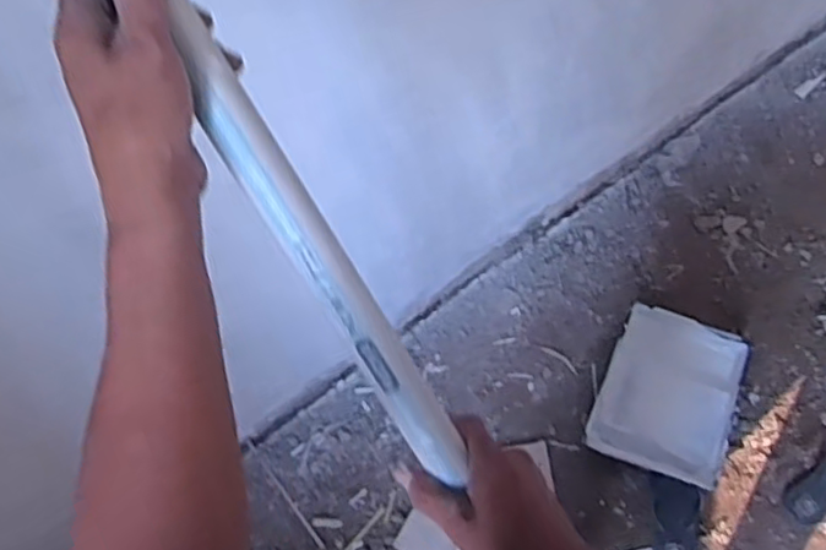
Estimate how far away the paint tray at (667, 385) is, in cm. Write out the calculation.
Edges: (699, 321), (646, 470)
Physical size ~ 32.9 cm
Size in the image = sqrt((699 - 646)**2 + (470 - 321)**2) = 158 px
Focal length ~ 790 px
Distance from the camera = focal length * physical size / size in the image = 790 * 32.9 / 158 = 164.5 cm
